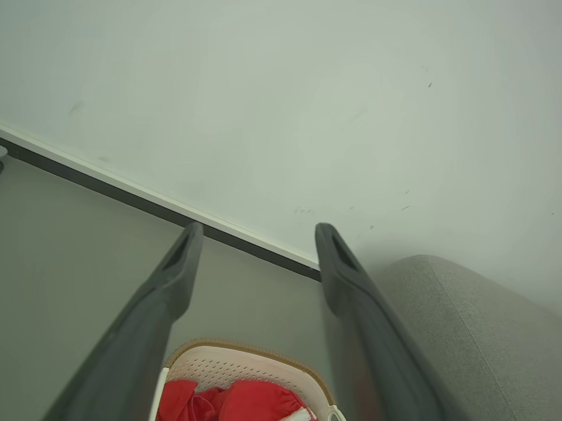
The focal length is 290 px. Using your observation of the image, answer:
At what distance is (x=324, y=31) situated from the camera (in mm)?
512

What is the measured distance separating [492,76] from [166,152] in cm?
67.7

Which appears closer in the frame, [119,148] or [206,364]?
[206,364]

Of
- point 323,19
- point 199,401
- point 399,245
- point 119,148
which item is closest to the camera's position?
point 199,401

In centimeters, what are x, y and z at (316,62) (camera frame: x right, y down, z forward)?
(6.6, -27.5, 54.0)

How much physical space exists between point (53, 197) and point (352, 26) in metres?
0.697

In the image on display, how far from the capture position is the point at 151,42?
496mm

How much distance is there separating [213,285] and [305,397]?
1.028 feet

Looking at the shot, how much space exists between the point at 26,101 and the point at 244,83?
453mm

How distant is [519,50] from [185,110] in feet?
2.120

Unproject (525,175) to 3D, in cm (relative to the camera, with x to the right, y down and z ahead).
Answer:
(58.6, -8.3, 70.4)

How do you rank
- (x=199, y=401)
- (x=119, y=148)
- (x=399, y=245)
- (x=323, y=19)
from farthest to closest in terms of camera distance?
(x=399, y=245), (x=119, y=148), (x=323, y=19), (x=199, y=401)

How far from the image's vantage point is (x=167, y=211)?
2.302 feet

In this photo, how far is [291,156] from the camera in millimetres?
643

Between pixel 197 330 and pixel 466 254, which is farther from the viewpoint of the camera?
pixel 466 254

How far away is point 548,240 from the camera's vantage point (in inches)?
32.73

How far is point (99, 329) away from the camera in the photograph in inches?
17.93

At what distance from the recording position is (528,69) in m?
0.565

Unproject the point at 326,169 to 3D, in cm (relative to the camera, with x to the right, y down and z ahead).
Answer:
(10.6, -9.4, 66.7)

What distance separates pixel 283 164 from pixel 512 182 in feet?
1.839

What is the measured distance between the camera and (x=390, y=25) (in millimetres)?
514

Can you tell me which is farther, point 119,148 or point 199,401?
point 119,148

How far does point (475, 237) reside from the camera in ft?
2.667
